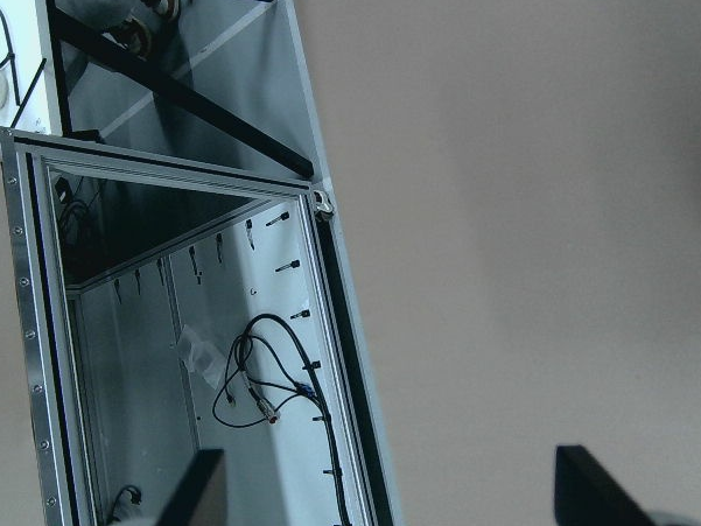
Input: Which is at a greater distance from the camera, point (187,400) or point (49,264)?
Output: Point (187,400).
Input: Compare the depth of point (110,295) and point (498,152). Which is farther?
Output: Point (110,295).
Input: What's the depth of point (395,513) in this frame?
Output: 37.9 centimeters.
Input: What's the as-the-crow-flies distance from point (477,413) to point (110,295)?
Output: 130.3 centimeters.
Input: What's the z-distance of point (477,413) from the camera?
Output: 35.0 centimeters.
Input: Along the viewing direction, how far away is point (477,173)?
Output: 36.3 centimeters.
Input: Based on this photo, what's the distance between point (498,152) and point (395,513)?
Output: 25.7 centimeters.
